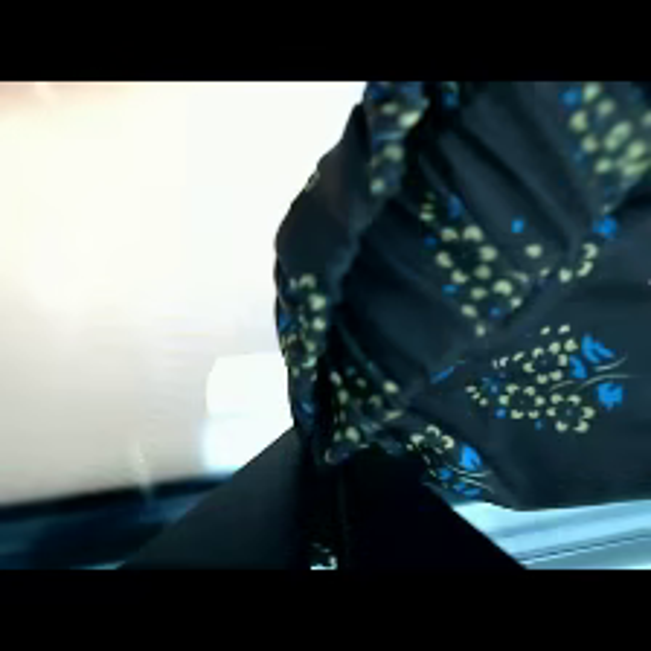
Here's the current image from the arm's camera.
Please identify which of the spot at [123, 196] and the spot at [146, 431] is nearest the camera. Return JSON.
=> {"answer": "spot at [123, 196]"}
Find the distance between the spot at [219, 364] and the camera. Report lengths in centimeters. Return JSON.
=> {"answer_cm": 21.2}
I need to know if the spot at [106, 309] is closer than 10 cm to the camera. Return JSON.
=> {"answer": false}
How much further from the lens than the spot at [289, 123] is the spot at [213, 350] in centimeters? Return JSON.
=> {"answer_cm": 3.3}
